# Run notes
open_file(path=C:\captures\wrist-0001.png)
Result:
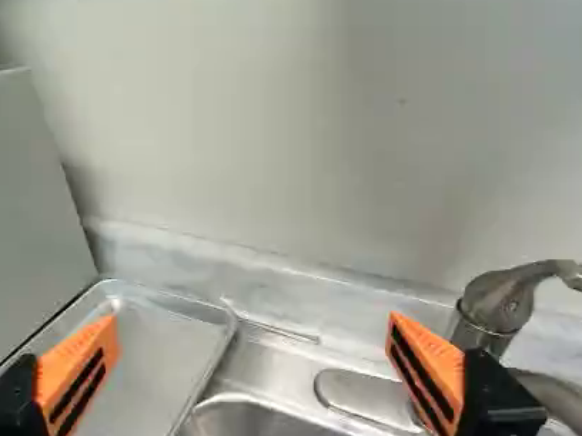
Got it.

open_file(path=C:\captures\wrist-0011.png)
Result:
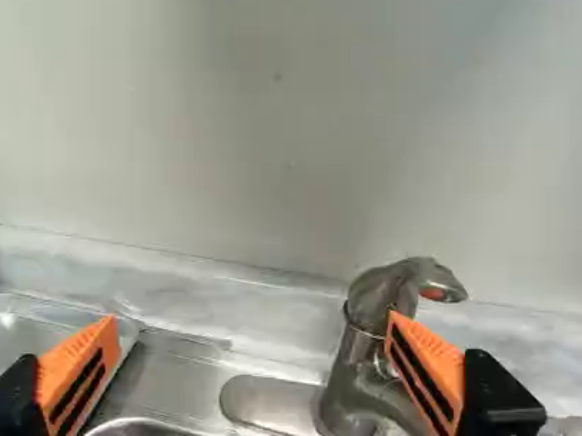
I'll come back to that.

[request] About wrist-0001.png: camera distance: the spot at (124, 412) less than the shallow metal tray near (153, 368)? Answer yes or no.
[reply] Yes
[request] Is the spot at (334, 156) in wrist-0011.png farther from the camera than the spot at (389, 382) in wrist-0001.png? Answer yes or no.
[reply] No
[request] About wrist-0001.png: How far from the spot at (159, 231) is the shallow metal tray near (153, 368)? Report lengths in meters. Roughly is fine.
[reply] 0.20m
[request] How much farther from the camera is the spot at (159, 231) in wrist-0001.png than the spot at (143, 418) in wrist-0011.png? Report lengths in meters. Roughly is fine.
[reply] 0.17m
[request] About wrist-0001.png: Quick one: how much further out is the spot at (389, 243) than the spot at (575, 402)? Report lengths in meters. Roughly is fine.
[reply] 0.22m
